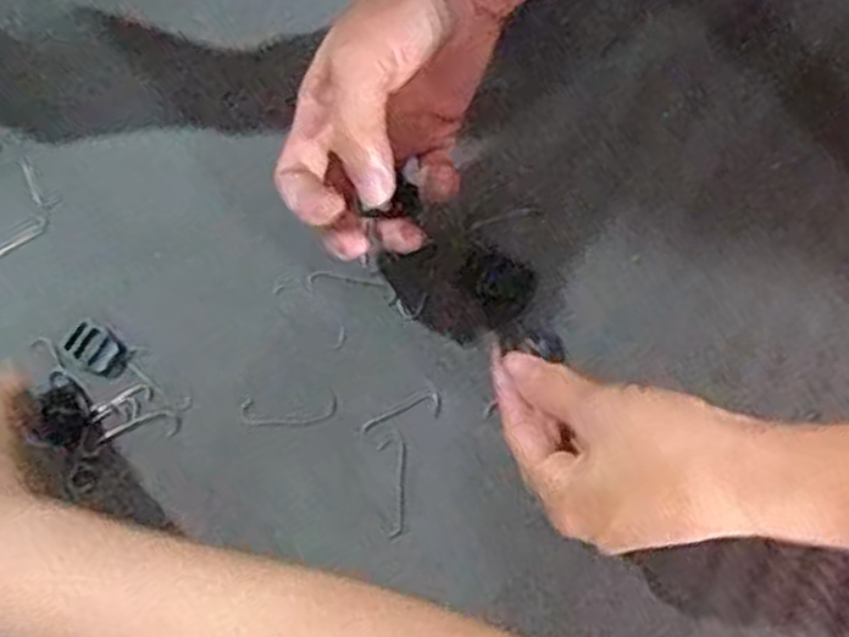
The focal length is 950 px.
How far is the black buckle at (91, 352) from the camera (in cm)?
45.9
